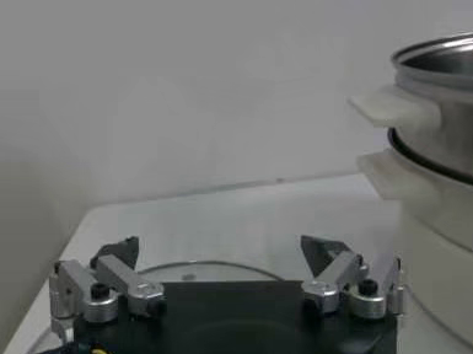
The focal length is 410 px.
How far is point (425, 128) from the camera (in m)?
0.286
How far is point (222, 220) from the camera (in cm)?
57.2
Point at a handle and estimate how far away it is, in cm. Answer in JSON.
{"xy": [391, 107], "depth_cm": 29.9}
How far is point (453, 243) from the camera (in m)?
0.299
